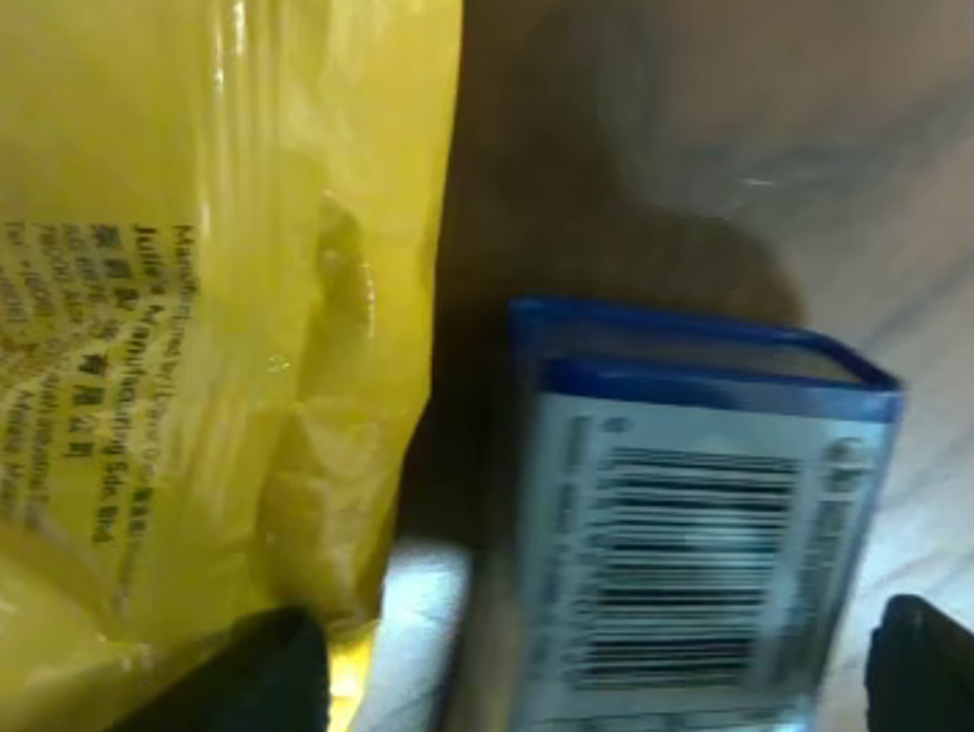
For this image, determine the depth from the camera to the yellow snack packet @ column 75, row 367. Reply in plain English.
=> I'd estimate 7.1 cm.
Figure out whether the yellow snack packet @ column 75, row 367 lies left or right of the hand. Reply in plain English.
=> Left, as far as I can tell.
